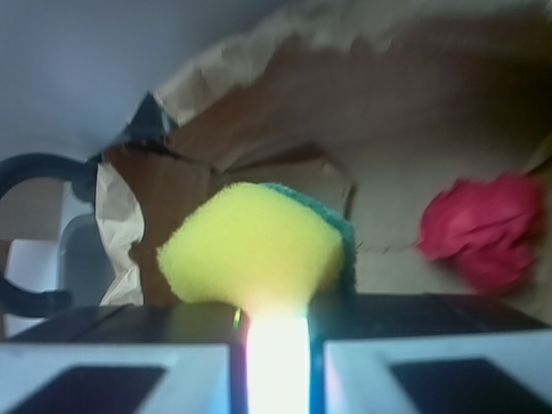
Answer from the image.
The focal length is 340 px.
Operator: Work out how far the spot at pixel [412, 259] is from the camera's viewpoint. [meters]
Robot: 0.205 meters
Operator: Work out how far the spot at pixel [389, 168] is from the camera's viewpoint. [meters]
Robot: 0.225 meters
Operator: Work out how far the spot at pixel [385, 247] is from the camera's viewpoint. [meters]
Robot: 0.213 meters
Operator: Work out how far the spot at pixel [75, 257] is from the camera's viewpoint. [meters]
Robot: 0.336 meters
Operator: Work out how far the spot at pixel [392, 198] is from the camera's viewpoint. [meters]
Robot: 0.219 meters
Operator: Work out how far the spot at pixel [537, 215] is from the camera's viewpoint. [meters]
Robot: 0.181 meters
